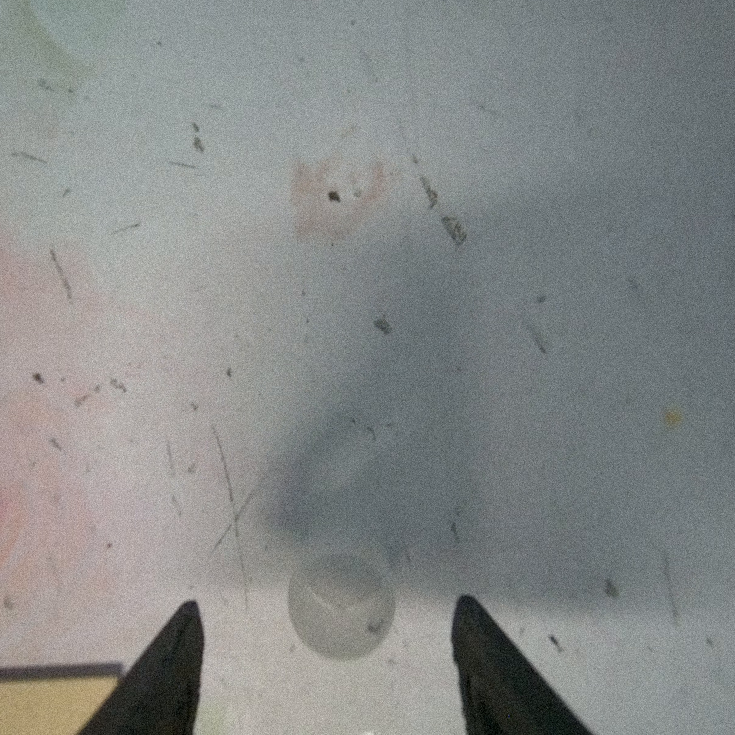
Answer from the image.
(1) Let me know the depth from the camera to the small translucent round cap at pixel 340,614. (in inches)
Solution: 4.7
